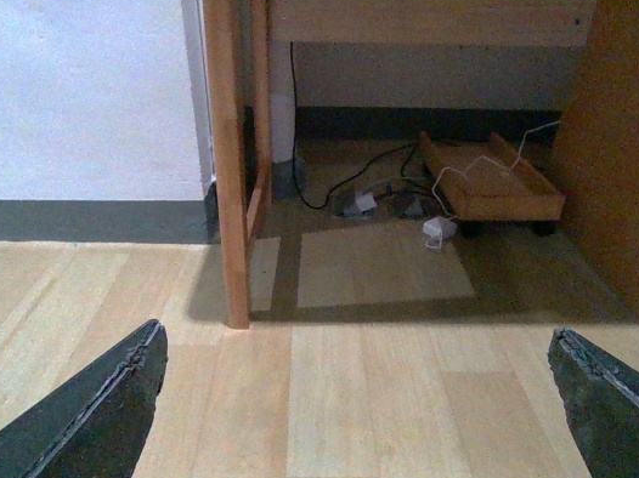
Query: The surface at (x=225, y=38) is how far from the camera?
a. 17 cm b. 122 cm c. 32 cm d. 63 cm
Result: d. 63 cm
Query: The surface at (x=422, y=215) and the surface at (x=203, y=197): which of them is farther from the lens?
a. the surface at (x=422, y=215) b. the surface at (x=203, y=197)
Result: a. the surface at (x=422, y=215)
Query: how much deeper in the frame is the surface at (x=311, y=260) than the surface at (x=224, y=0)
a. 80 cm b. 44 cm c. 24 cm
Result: b. 44 cm
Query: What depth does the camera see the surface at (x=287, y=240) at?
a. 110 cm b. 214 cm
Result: a. 110 cm
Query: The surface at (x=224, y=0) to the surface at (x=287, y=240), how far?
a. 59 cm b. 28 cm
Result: a. 59 cm
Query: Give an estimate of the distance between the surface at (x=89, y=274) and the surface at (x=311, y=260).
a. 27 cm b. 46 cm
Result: b. 46 cm
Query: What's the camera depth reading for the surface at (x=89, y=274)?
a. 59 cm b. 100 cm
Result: b. 100 cm
